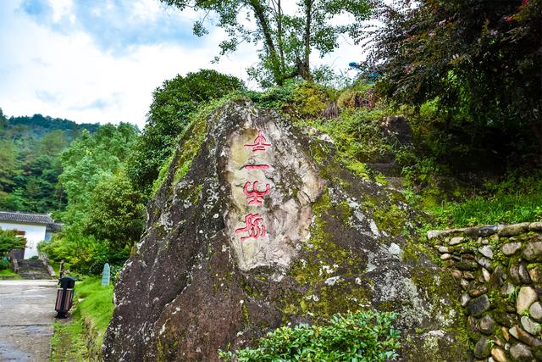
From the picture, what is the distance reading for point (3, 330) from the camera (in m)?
8.48

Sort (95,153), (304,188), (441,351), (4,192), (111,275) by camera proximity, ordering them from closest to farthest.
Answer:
(441,351)
(304,188)
(111,275)
(95,153)
(4,192)

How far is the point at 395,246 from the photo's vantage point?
4.46 metres

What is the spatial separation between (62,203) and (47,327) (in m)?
44.5

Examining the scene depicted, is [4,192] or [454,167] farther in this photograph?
[4,192]

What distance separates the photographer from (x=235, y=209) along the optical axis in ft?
14.6

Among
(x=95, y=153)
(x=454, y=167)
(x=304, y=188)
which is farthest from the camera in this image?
(x=95, y=153)

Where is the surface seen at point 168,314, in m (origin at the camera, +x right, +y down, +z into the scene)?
(-1.08, 1.41, 4.04)

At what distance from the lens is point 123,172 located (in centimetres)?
1677

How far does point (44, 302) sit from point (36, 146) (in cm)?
5981

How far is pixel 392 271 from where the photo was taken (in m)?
4.20

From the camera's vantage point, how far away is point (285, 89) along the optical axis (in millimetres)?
9477

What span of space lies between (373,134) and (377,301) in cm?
348

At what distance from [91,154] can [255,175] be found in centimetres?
2699

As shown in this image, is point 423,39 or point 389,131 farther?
point 389,131

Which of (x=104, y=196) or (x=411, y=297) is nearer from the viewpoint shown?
(x=411, y=297)

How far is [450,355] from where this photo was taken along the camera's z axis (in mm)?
3768

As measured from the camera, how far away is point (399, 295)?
4047 millimetres

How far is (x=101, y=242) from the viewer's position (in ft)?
63.3

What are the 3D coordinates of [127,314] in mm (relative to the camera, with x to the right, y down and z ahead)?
(-1677, 1553, 4445)

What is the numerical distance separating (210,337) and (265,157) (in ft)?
7.17

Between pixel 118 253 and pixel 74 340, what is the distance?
357 inches

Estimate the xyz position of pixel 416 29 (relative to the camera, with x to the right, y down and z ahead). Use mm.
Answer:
(2150, -2244, 5633)
